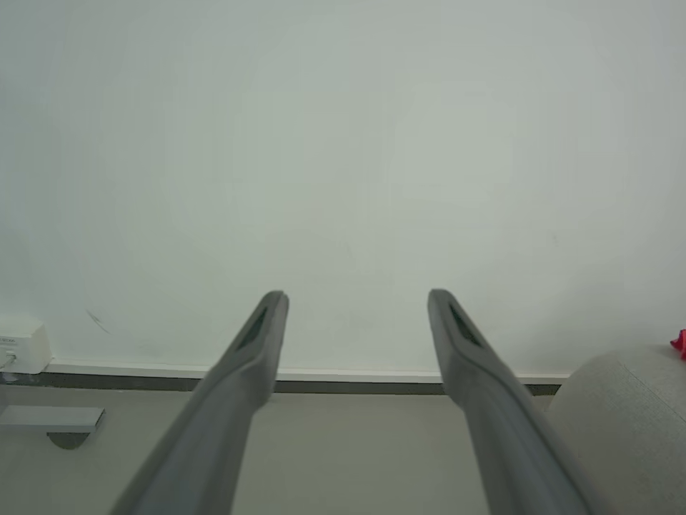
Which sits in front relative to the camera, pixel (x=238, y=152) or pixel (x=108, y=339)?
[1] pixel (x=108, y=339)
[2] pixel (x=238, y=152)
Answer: [2]
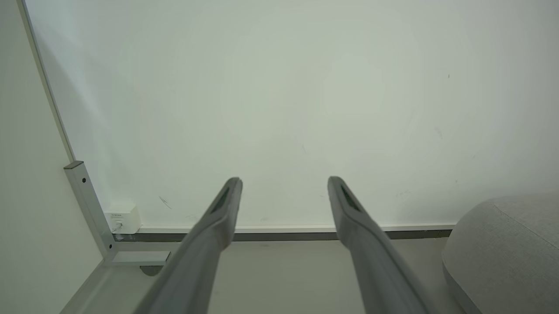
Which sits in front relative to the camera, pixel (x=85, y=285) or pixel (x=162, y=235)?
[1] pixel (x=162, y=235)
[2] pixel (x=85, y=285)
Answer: [2]
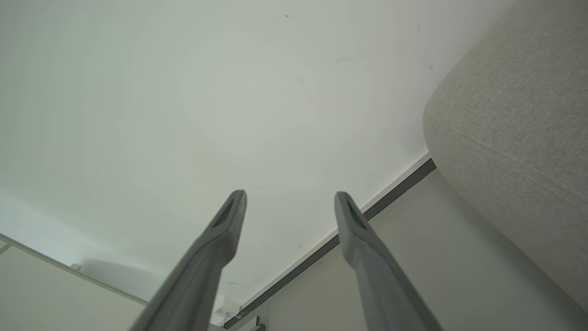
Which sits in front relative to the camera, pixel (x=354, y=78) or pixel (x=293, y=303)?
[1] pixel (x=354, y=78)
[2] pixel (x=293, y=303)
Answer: [1]
